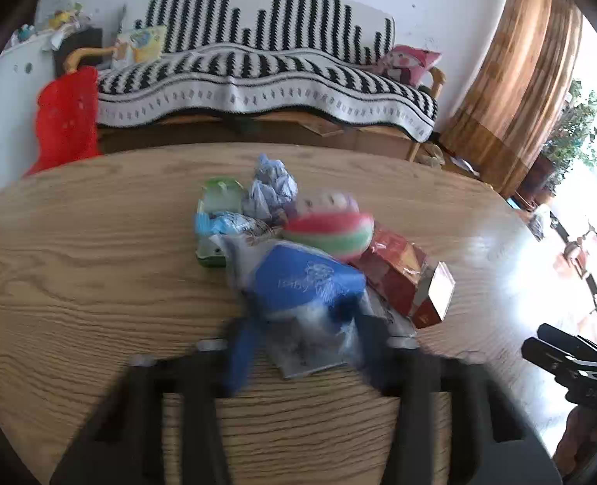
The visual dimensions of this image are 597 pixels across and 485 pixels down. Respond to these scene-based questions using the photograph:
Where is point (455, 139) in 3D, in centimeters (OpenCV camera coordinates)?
(137.5, -90.2, 162.5)

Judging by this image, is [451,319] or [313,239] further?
[451,319]

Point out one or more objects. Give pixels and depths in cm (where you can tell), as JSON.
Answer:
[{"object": "white cabinet", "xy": [12, 93]}, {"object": "wooden table", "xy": [90, 237]}, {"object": "red bag", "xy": [67, 120]}, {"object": "green-and-white pack", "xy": [218, 205], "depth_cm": 17.4}, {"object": "black-and-white striped blanket", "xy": [265, 77], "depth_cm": 64.3}, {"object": "red carton", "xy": [404, 275], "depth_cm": 14.9}]

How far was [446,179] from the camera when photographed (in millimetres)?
349

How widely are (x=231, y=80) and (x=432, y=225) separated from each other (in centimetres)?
72.1

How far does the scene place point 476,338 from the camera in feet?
0.536

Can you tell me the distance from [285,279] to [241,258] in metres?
0.033

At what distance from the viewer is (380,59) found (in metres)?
0.903

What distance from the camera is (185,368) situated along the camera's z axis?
6.4 centimetres

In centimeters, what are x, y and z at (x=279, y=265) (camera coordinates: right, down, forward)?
(-0.9, 1.1, 11.3)

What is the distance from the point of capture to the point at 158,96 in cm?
57.8

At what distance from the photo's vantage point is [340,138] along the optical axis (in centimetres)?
137.4

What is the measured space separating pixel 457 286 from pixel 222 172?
277 mm

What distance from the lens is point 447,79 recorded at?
1.335m

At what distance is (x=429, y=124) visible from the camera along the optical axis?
0.865 meters

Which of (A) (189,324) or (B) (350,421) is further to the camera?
(A) (189,324)

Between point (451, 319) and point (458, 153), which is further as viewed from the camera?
point (458, 153)

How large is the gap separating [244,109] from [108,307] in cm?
75.0
